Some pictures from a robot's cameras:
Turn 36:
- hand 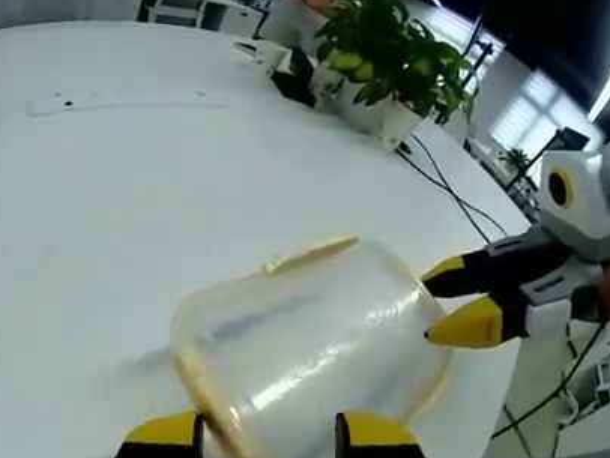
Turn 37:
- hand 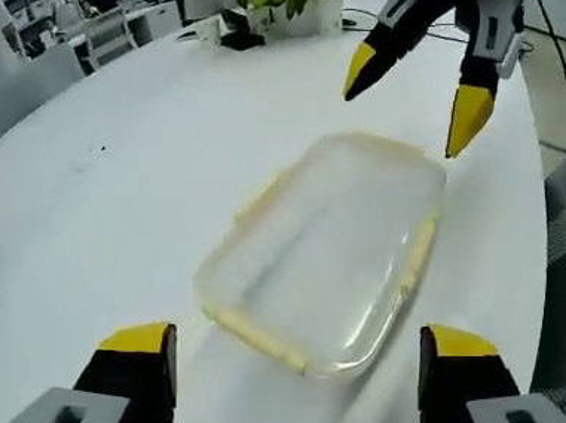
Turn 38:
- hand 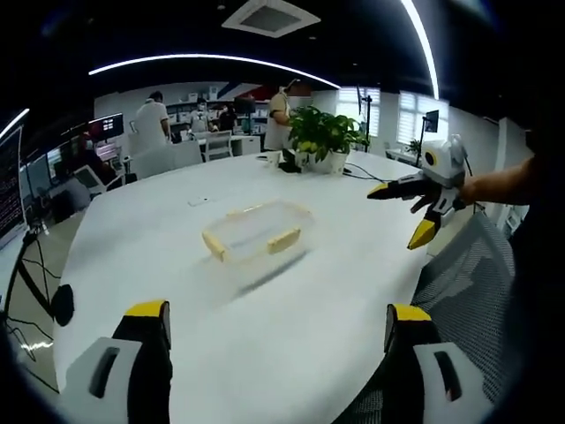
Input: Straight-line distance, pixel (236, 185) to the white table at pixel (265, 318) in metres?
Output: Around 0.535 meters.
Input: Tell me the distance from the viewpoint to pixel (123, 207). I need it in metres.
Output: About 0.515 meters.
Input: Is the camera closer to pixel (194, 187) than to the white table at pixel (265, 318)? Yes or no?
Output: No
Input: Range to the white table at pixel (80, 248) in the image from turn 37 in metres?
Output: It's about 0.293 meters away.
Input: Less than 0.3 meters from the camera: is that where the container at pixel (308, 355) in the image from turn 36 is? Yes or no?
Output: Yes
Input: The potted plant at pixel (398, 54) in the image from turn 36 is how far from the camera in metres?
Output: Around 0.550 meters.
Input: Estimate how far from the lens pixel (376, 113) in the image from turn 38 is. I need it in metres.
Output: It's roughly 4.465 meters from the lens.
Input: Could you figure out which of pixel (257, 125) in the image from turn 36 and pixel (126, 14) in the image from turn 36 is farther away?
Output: Pixel (126, 14) in the image from turn 36 is the more distant one.
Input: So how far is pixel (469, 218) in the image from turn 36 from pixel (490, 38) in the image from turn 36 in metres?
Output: It's about 5.686 meters.
